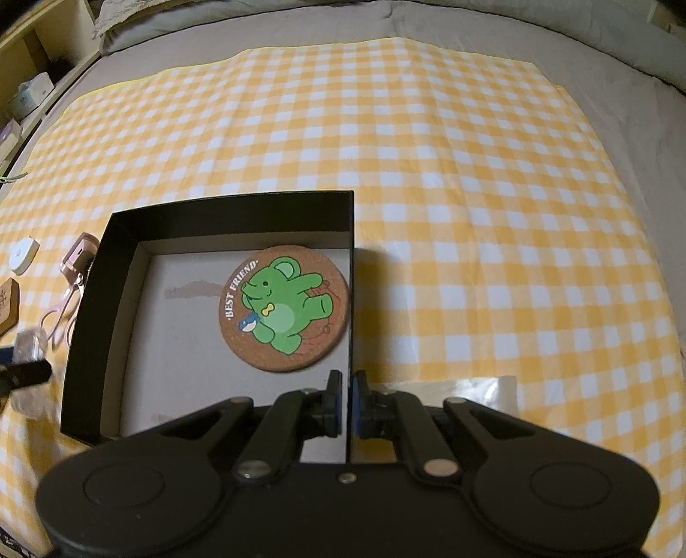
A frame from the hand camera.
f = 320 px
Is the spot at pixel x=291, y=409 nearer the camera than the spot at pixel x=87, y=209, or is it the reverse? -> That would be the spot at pixel x=291, y=409.
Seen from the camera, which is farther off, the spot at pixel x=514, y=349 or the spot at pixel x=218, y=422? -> It's the spot at pixel x=514, y=349.
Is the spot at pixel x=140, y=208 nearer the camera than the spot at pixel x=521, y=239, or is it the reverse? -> I'd say the spot at pixel x=140, y=208.
